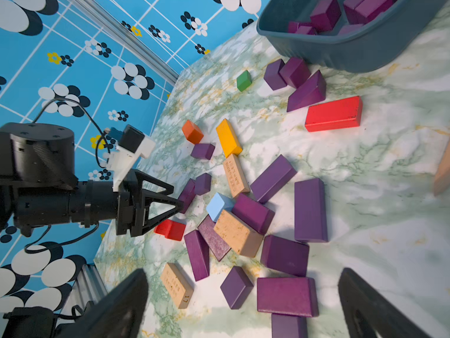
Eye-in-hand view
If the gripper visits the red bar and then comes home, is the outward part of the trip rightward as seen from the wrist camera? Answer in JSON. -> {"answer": "yes"}
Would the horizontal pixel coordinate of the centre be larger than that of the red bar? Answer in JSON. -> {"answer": "no"}
